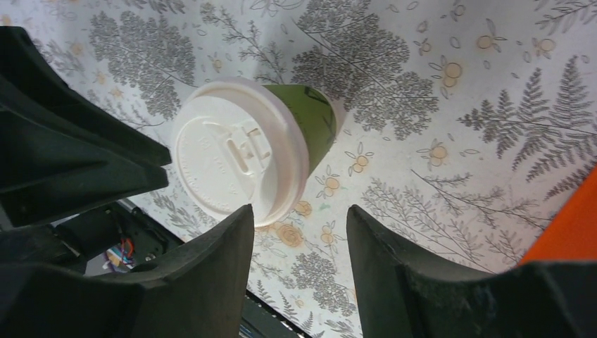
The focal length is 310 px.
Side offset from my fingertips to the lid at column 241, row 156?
Close to 3.1 centimetres to the left.

